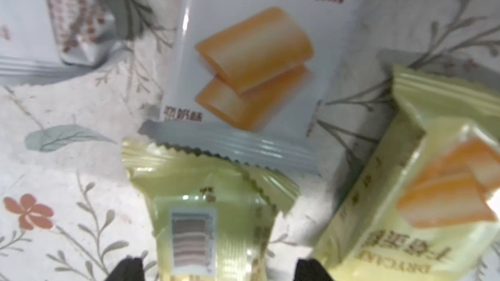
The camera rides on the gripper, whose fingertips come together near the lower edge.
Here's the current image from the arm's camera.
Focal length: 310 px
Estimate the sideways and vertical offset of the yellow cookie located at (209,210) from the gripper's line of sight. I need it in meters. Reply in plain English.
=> Lining the jaws up with the yellow cookie located at (209,210) requires a translation of 0.004 m left and 0.018 m up.
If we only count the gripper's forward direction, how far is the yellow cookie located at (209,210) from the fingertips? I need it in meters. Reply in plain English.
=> The along-axis distance from the fingertips to the yellow cookie located at (209,210) works out to 0.007 m.
